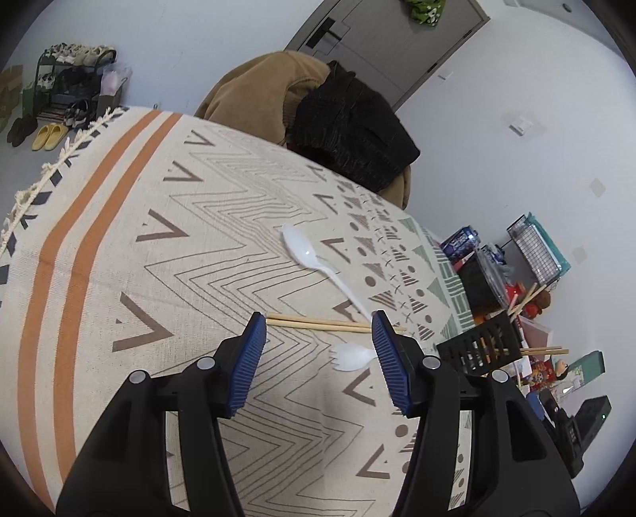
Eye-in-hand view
Can you see a white spork?
Yes

Estimate the distance from the camera to the spot at pixel (342, 398). Tell me briefly.
Around 19.0 cm.

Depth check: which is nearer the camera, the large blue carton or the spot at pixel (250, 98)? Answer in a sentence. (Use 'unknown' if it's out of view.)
unknown

Give the pixel coordinates of the patterned tablecloth. (Use 'unknown' if it's out of view.)
(199, 239)

So how far away from us is the white plastic spoon at (314, 259) in this picture? Tell me briefly. (Use 'unknown' if it's out of view.)
26.0 cm from the camera.

Locate a black slotted utensil holder and estimate the distance from the camera (cm). (Use 'unknown' if it's out of view.)
(483, 346), 27.2 cm

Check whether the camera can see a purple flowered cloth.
No

